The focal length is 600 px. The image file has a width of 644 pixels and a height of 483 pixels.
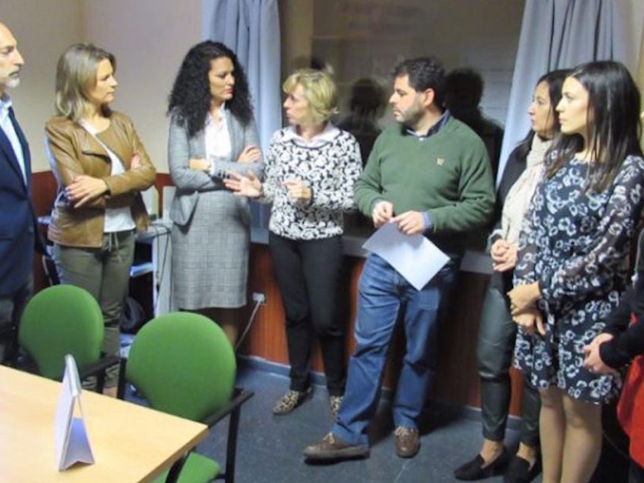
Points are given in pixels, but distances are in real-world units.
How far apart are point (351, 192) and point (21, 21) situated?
6.58ft

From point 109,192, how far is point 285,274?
0.80 meters

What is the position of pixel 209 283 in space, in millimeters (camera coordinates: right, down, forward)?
(-500, 187, 2660)

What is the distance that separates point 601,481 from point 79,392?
2.00 m

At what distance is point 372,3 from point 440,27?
0.35m

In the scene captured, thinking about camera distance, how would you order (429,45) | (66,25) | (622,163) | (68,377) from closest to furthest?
(68,377), (622,163), (429,45), (66,25)

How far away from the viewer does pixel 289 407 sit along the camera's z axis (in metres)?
2.76

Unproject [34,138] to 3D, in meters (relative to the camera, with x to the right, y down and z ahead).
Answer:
(-1.57, -0.56, 3.25)

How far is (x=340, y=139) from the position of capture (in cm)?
248

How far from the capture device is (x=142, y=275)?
3.35 meters

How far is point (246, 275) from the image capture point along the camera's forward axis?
108 inches

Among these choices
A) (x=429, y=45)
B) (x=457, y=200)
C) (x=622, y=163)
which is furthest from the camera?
(x=429, y=45)

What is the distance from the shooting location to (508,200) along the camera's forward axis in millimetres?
2120

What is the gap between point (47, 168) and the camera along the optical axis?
10.7 feet

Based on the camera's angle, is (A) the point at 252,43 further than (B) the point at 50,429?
Yes

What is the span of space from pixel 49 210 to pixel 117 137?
105 cm

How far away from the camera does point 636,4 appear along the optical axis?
2301mm

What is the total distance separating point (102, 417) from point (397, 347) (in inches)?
69.8

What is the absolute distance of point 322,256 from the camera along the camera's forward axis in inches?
98.1

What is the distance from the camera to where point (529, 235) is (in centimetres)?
183

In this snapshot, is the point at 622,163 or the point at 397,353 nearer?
the point at 622,163

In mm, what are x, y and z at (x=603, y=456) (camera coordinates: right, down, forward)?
(1102, 844, 2375)
